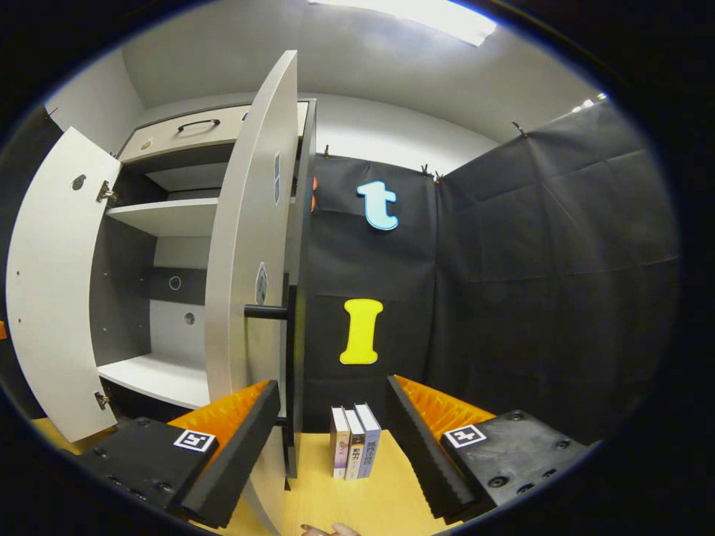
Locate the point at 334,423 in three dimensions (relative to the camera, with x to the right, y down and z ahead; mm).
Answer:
(-42, 439, 475)

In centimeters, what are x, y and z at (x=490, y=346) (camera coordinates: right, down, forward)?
(50.7, 32.2, 75.2)

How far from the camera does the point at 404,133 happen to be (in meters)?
1.781

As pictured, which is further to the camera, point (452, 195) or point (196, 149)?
point (452, 195)

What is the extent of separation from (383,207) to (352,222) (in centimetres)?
17.8

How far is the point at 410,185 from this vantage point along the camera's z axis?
1.141 m

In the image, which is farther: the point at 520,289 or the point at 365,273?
the point at 365,273

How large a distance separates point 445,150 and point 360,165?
4.400ft

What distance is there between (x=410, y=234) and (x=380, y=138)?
3.719 feet

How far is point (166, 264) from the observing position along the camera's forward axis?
0.537m

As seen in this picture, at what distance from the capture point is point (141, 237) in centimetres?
47.5

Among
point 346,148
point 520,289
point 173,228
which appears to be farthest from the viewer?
point 346,148

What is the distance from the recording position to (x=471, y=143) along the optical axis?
208.5 cm

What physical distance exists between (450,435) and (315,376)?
942 mm

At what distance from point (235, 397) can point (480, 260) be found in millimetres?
963

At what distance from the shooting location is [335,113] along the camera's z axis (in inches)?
64.92

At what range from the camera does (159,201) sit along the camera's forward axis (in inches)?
21.11

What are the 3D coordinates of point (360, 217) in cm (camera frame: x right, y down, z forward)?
(1.5, -25.3, 102.6)

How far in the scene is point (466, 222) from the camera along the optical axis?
968mm

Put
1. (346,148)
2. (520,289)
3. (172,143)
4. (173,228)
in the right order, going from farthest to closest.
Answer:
(346,148), (520,289), (173,228), (172,143)

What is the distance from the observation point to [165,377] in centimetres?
37.3

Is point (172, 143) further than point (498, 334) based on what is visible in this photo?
No

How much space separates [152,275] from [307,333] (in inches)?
24.44
